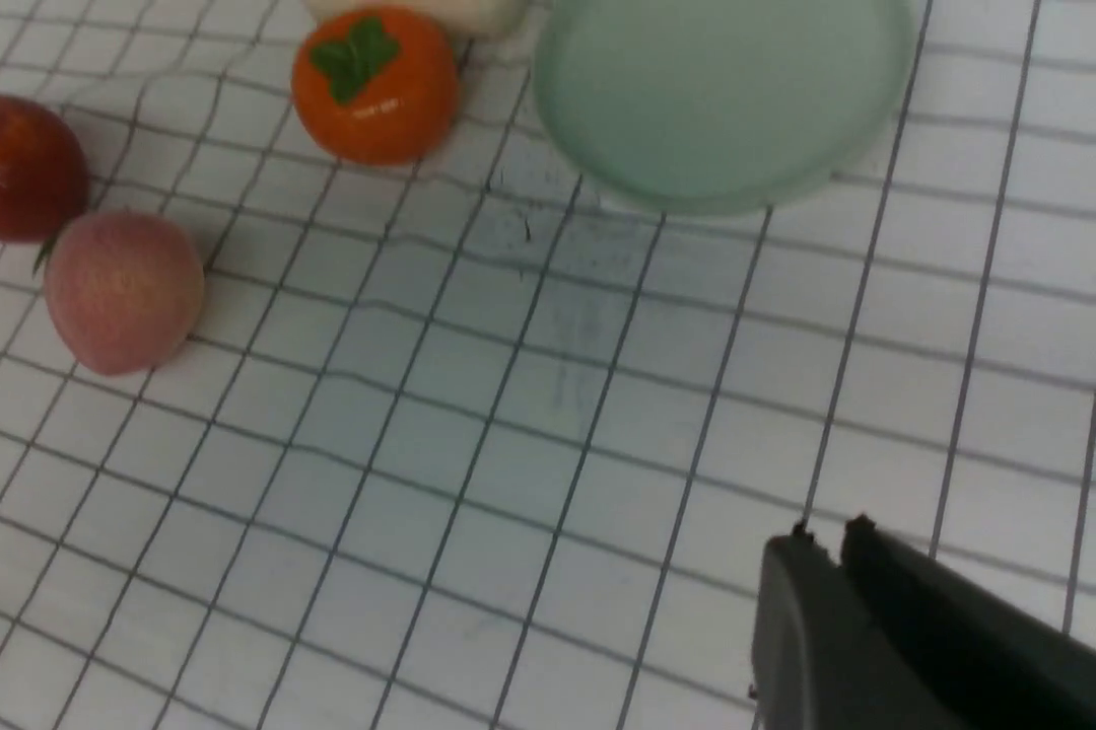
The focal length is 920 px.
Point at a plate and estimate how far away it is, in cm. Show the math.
Pixel: (714, 99)
Edges: (536, 106), (898, 106)
Size in the image = 898 - 536 = 362 px
True size ≈ 17.5 cm
Distance = focal length × true size / size in the image = 920 × 17.5 / 362 = 44.5 cm
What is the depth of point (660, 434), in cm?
41.0
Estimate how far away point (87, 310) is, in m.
0.447
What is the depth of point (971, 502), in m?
0.365
